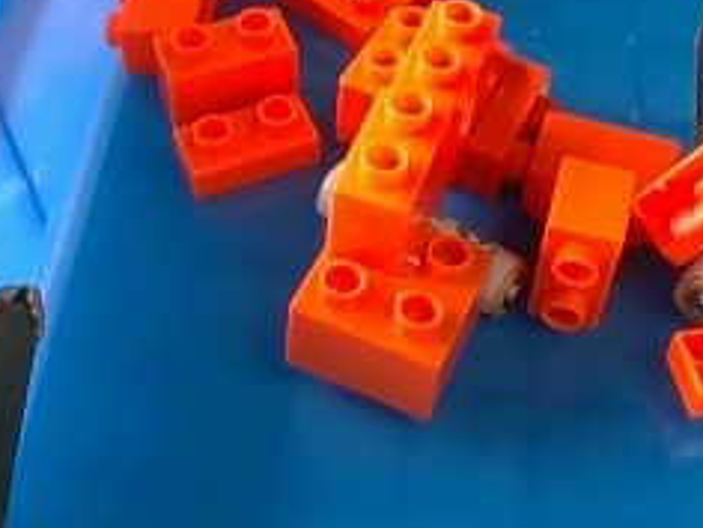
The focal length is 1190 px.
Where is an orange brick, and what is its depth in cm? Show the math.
Pixel: (591, 207)
Opposite edges: (563, 330), (601, 165)
Size in the image = sqrt((601 - 563)^2 + (330 - 165)^2) = 169 px
Actual size: about 3.4 cm
Distance = focal length * actual size / size in the image = 1190 * 3.4 / 169 = 23.9 cm
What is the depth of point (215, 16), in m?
0.289
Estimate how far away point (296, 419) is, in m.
0.227
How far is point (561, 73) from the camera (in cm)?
27.9
